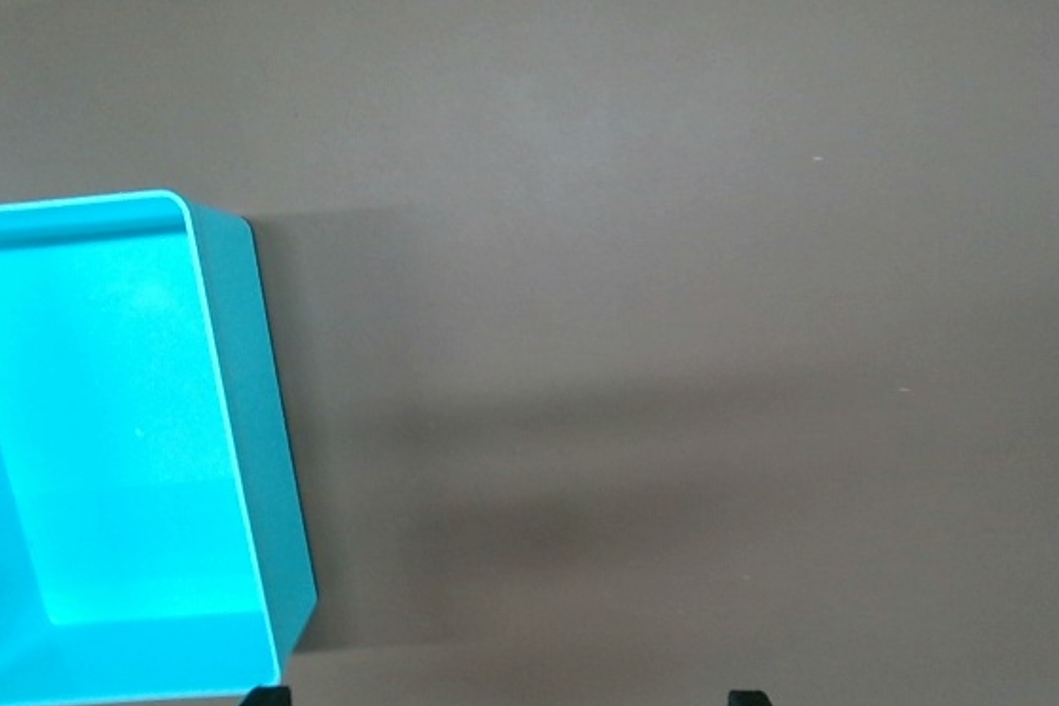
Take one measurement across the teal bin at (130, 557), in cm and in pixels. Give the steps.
Actual span ~ 32.8 cm
Opposite edges: (98, 198), (134, 700)
Span in pixels = sqrt((134 - 98)**2 + (700 - 198)**2) = 503 px
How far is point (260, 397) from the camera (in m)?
0.52
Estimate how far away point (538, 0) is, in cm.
48.8
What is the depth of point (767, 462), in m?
0.56
